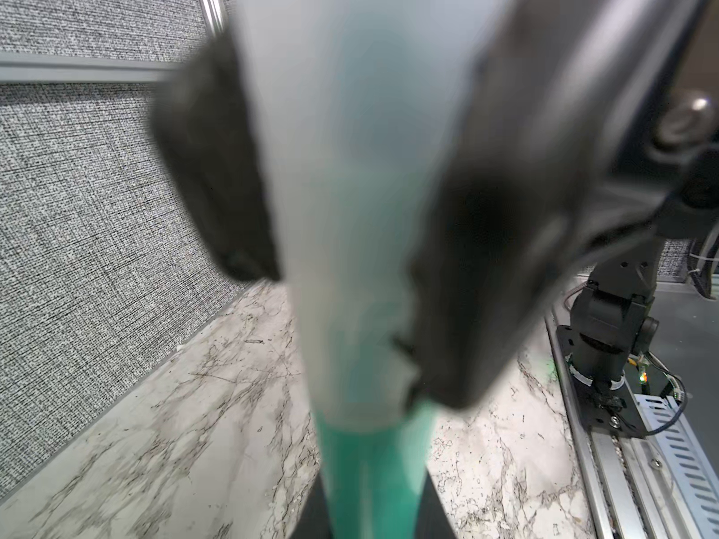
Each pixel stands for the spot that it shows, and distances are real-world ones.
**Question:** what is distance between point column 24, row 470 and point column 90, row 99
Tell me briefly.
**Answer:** 0.554 metres

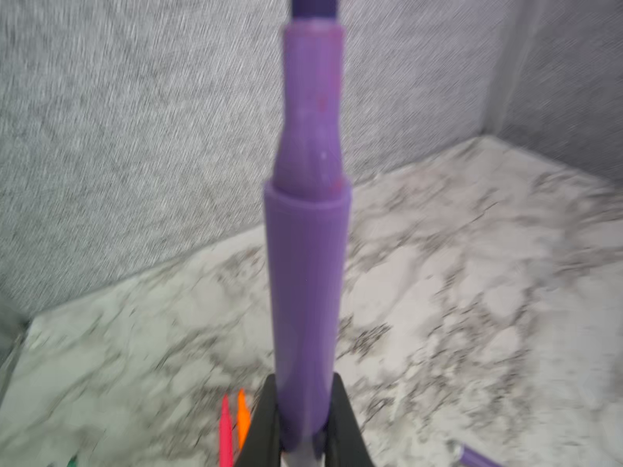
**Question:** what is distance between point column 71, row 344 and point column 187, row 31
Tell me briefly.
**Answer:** 0.495 metres

